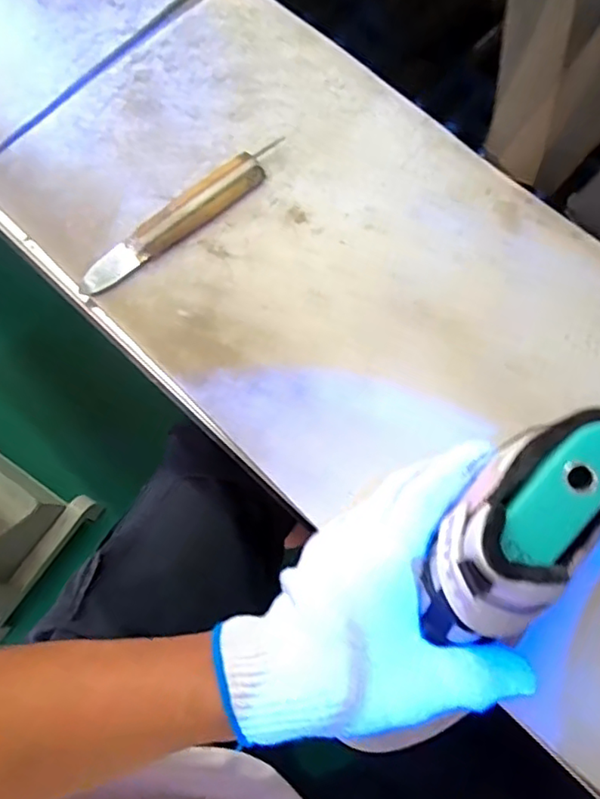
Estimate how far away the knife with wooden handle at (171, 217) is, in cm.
45.1
